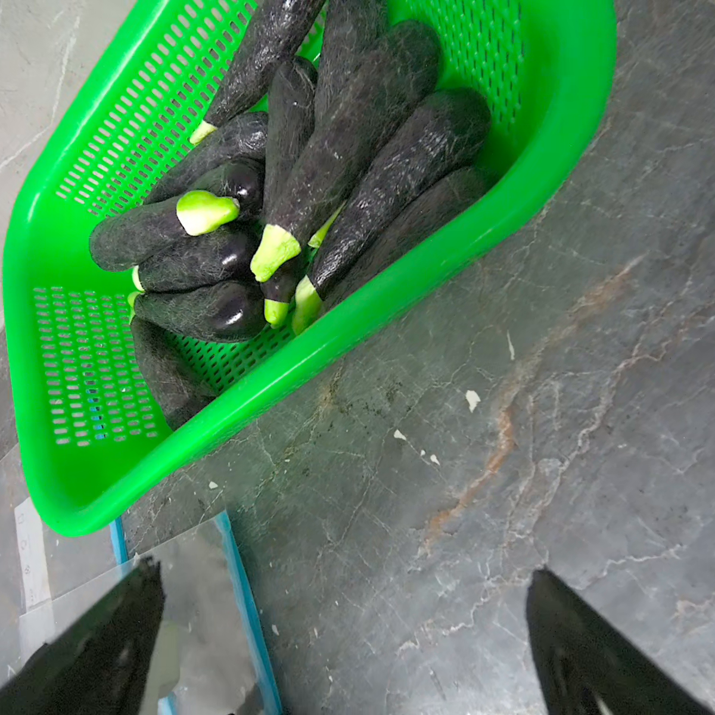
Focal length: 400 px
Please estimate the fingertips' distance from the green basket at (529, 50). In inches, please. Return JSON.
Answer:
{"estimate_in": 7.1}
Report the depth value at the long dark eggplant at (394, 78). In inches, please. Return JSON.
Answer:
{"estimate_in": 8.5}
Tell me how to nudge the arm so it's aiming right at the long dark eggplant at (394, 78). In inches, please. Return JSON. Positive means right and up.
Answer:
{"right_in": 0.9, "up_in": 4.6}
